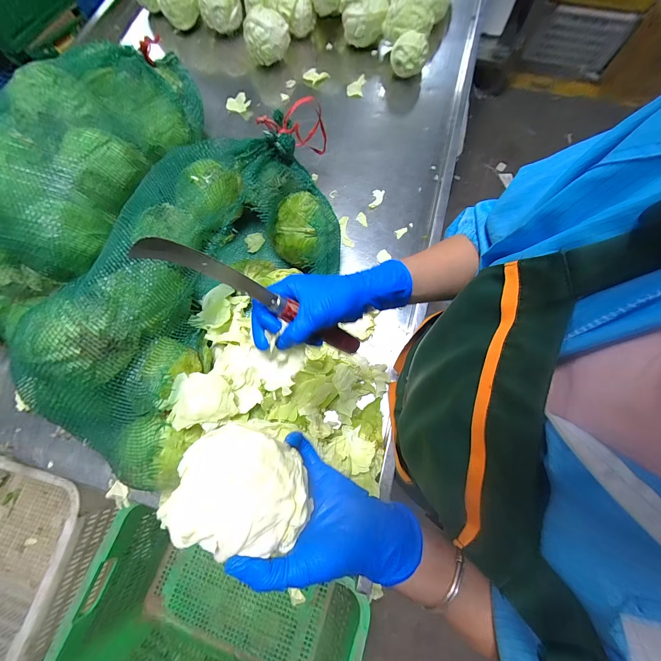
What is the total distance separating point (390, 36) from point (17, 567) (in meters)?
1.953

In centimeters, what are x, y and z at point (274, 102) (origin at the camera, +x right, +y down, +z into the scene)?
(-19.6, -79.3, 100.6)

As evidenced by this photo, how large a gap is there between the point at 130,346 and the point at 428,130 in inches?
33.37

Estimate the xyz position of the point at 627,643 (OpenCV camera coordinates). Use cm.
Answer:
(13.3, 14.0, 12.9)

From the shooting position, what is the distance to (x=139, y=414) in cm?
41.3

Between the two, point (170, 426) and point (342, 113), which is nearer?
point (170, 426)

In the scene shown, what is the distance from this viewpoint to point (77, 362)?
370 mm

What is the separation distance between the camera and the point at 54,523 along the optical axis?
0.932m

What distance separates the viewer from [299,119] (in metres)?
0.794

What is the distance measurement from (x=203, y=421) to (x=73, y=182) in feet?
1.432

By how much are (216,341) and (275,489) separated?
37.7 cm

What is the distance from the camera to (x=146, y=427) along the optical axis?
16.23 inches

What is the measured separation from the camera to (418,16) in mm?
807

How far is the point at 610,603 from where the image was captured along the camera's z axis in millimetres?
142

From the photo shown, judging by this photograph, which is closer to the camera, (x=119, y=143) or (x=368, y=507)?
(x=368, y=507)

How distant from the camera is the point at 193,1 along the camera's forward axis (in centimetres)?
85.1

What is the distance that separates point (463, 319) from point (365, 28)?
3.410 ft

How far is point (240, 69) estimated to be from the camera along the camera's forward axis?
96.5 centimetres

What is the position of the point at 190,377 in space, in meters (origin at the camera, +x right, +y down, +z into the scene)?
(-0.229, 0.077, 0.471)

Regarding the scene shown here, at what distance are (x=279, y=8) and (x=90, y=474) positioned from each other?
1.245m

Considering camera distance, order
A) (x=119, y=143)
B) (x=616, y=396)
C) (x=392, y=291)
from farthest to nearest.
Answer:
(x=119, y=143), (x=392, y=291), (x=616, y=396)

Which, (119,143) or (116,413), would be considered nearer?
(116,413)

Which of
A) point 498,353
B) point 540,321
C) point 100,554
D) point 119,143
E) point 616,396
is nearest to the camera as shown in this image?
point 616,396
